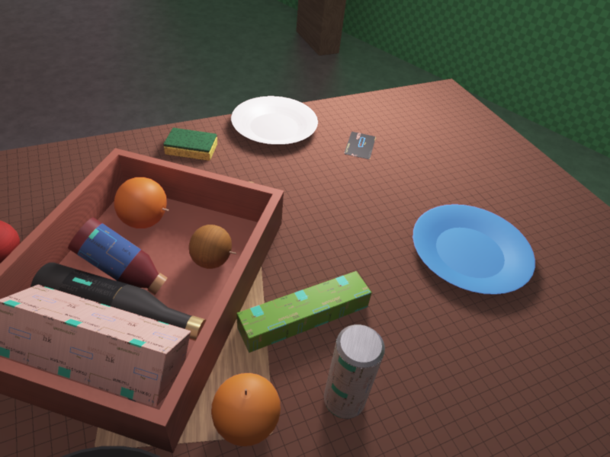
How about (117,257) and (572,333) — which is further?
(572,333)

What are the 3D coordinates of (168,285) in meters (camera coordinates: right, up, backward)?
(-0.203, -0.084, -0.720)

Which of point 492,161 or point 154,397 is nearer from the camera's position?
point 154,397

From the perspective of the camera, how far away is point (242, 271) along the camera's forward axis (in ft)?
2.16

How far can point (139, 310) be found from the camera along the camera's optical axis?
0.62 m

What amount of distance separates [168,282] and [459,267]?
1.505 ft

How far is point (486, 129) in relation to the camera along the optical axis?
1.10 metres

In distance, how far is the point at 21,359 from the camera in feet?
1.89

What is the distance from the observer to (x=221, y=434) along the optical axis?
1.769 feet

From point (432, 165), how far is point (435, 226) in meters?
0.19

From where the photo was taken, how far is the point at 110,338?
54.8 cm

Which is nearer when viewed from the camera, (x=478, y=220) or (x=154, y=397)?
(x=154, y=397)

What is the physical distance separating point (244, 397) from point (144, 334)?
0.14 metres

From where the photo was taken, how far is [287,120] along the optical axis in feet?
3.46

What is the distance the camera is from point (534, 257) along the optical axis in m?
0.80

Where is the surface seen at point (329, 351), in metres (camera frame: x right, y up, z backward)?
(0.034, -0.169, -0.667)

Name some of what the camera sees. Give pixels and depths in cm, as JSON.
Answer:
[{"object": "plate", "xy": [473, 249], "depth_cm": 82.2}, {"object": "sponge", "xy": [191, 144], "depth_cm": 93.0}, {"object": "box", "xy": [92, 343], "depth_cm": 55.4}, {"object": "can", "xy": [353, 370], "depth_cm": 51.5}]

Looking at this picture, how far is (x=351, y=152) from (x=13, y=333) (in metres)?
0.67
